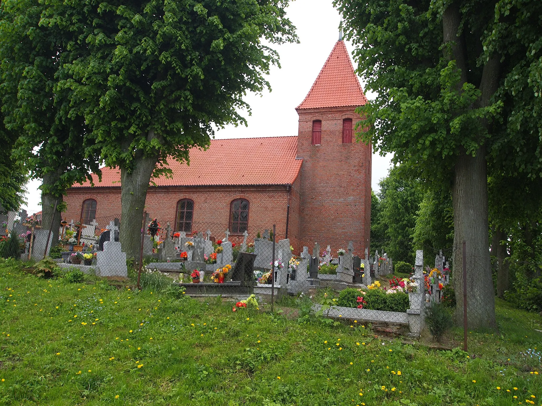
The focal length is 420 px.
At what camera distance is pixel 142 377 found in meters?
5.18

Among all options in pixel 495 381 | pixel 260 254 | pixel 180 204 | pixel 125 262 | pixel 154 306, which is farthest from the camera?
pixel 180 204

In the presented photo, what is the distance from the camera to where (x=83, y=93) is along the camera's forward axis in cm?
1067

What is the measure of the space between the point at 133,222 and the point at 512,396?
9.33 m

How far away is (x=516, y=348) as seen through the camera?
273 inches

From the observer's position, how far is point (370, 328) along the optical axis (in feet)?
23.6

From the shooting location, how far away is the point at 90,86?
35.1 ft

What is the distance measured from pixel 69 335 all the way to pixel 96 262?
4853 mm

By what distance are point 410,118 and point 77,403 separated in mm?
7356

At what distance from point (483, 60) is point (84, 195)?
23.4 metres

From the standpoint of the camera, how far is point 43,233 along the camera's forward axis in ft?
38.1

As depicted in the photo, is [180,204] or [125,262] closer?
[125,262]

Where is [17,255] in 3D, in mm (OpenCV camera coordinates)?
(-6985, 1460, 11633)

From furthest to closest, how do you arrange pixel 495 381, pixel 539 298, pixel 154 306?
pixel 539 298 > pixel 154 306 > pixel 495 381

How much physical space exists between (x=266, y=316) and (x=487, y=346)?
3646 millimetres

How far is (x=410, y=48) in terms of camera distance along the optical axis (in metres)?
9.55

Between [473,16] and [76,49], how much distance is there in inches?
397

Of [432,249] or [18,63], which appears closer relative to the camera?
[18,63]

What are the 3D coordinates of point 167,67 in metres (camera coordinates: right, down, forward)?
(-2.82, -3.73, 11.59)

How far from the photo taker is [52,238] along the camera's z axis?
39.2ft

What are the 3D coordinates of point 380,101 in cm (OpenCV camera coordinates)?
(263, -242, 1012)

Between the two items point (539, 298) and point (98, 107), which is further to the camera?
point (539, 298)

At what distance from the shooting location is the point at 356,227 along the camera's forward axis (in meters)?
20.9
